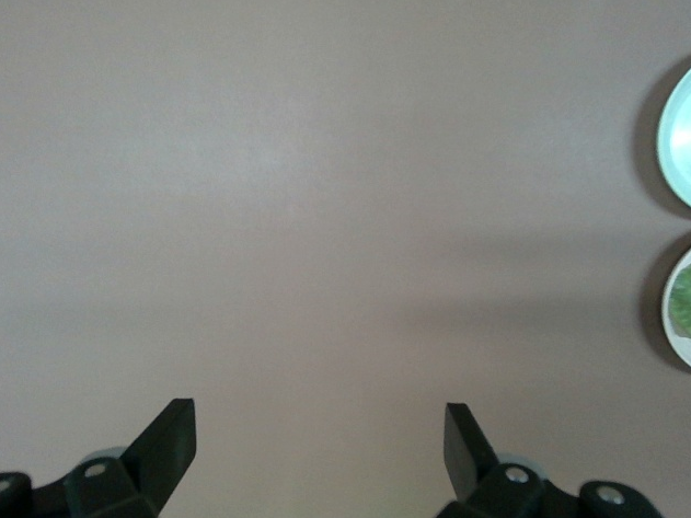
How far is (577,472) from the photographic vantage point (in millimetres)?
567

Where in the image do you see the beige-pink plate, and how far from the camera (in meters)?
(668, 324), 0.505 meters

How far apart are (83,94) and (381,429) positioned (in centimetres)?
58.1

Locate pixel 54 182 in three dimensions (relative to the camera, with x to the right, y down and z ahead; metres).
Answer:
(-0.380, -0.100, 0.551)

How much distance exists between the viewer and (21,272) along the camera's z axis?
57.5 centimetres

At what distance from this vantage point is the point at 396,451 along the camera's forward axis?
1.901 feet

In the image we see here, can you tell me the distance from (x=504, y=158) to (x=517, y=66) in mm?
105

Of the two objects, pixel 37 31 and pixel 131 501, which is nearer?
pixel 131 501

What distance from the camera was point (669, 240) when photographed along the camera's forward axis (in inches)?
20.07

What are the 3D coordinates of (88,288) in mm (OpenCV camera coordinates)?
(-349, 40, 572)

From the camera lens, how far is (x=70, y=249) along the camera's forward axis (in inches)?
22.23

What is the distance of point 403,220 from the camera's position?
0.528m

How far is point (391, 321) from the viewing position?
55.0cm

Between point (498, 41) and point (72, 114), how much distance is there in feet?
1.734

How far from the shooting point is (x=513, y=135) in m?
0.503

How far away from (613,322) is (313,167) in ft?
1.396

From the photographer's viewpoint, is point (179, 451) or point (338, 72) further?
point (338, 72)

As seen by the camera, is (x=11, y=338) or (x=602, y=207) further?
(x=11, y=338)
